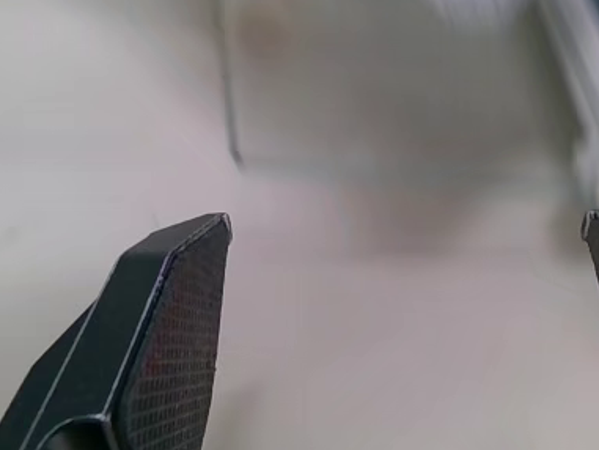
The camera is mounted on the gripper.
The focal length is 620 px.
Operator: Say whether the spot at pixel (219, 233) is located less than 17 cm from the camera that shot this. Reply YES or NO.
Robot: YES
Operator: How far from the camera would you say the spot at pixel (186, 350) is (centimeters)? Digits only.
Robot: 7.9
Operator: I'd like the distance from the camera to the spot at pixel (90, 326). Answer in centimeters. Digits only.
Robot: 6.8
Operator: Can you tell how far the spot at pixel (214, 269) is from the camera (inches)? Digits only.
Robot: 3.7
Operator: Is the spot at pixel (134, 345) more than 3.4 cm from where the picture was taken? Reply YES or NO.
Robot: YES
